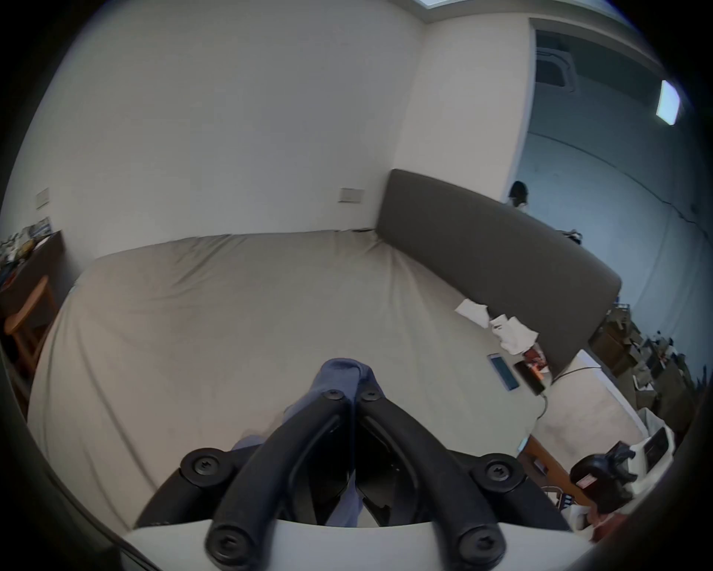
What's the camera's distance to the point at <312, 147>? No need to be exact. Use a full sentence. Seen from the camera, the point at <312, 147> lies at a depth of 104 cm.
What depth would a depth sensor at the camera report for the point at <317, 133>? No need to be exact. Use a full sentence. Along the camera's viewing axis, the point at <317, 133> is 100 cm out.
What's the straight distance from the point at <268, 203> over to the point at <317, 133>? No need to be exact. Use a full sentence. Measured point to point, the point at <268, 203> and the point at <317, 133> are 50 cm apart.
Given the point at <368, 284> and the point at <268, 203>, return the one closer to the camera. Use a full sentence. Of the point at <368, 284> and the point at <268, 203>, nearest the camera position is the point at <368, 284>.
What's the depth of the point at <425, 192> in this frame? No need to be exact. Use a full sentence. The camera's distance to the point at <425, 192> comes out to 111 cm.
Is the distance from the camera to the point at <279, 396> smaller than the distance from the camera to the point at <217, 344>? Yep
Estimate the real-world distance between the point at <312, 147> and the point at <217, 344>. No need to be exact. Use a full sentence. Going straight from the point at <312, 147> to the point at <217, 344> covers 111 cm.
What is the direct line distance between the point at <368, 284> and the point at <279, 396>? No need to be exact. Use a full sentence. The point at <368, 284> and the point at <279, 396> are 61 cm apart.
